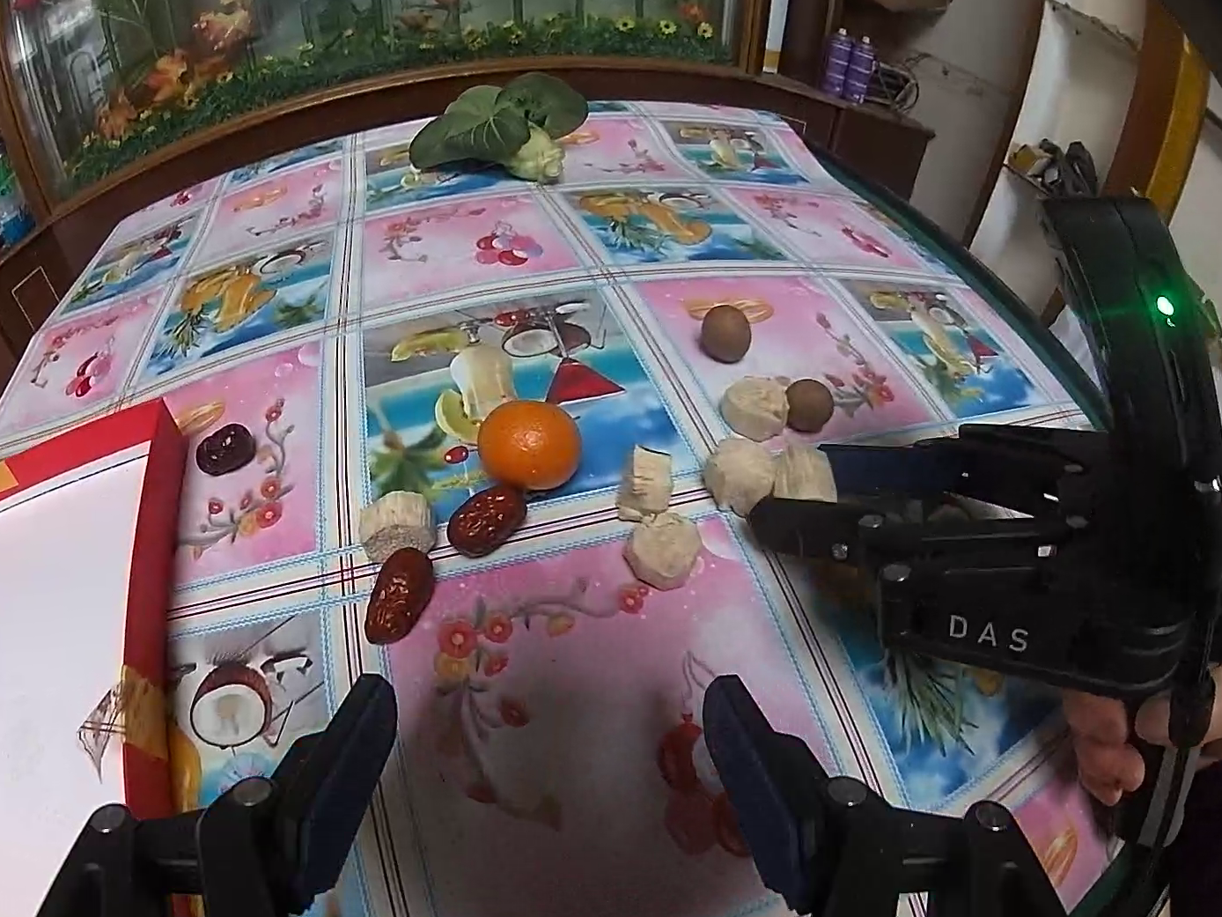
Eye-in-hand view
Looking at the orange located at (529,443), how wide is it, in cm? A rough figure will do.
3 cm
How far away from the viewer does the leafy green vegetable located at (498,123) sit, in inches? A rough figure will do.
13 in
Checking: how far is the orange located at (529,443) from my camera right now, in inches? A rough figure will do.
7 in
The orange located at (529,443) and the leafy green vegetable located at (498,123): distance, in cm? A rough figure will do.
32 cm
